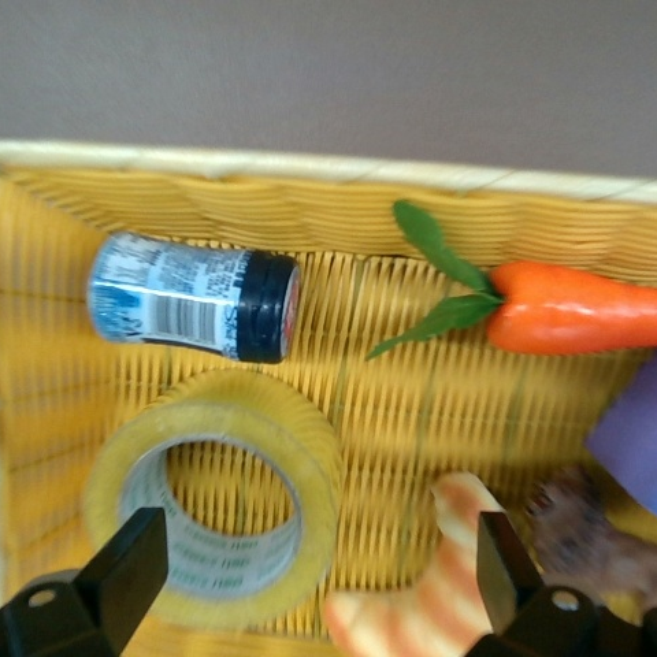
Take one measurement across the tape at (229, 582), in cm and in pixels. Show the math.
Physical span ≈ 11.0 cm
Opposite edges: (152, 405), (299, 601)
Span in pixels = sqrt((299 - 152)^2 + (601 - 405)^2) = 245 px
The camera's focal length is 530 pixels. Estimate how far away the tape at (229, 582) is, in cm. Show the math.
Distance = focal length * physical span / span in pixels = 530 * 11.0 / 245 = 23.8 cm
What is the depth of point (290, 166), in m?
0.187
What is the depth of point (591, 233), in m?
0.209
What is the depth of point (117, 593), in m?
0.119
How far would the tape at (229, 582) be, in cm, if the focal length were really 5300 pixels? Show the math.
Distance = focal length * physical span / span in pixels = 5300 * 11.0 / 245 = 238.0 cm
